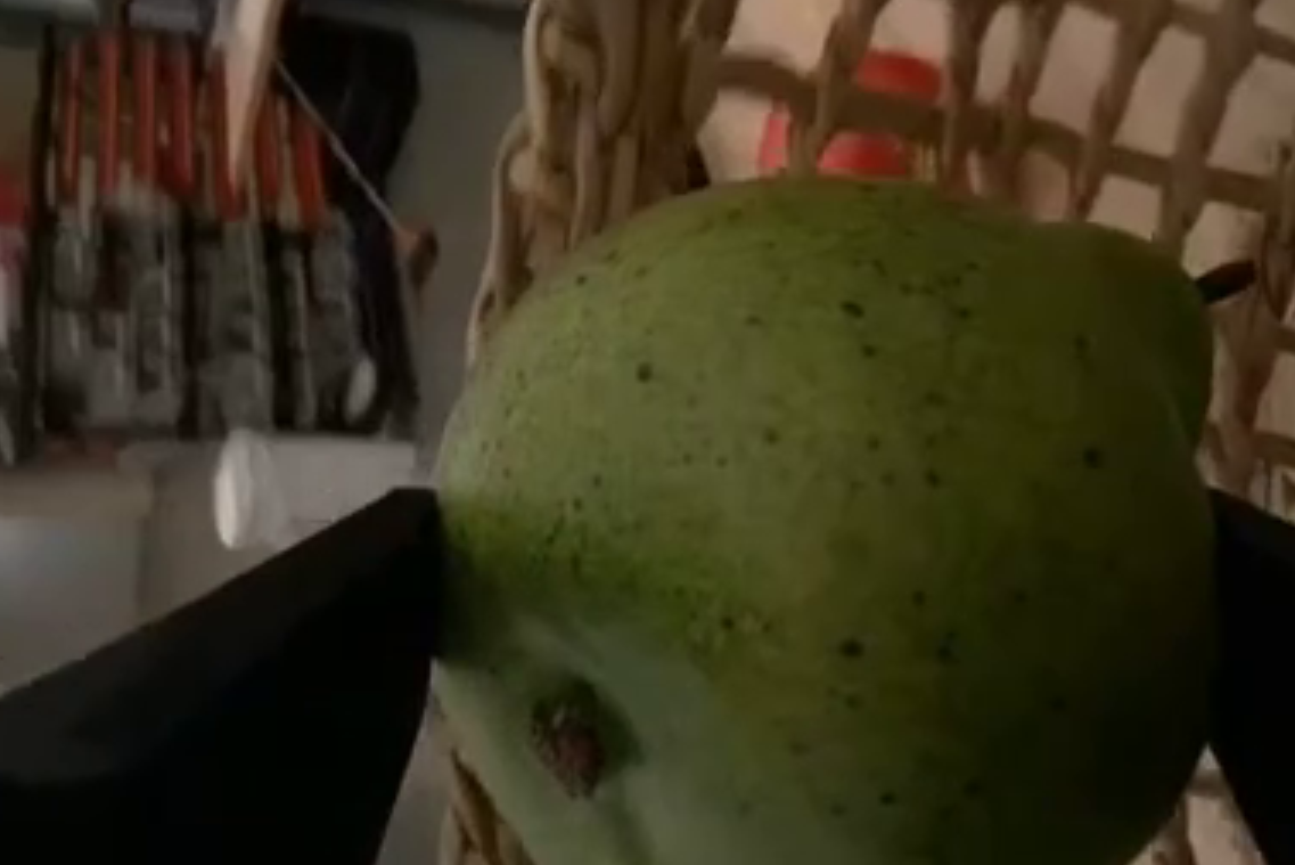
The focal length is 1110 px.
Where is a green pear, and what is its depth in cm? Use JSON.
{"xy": [818, 535], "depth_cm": 7.8}
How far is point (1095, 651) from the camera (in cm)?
8.0
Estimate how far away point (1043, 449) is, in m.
0.08
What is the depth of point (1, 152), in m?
4.16
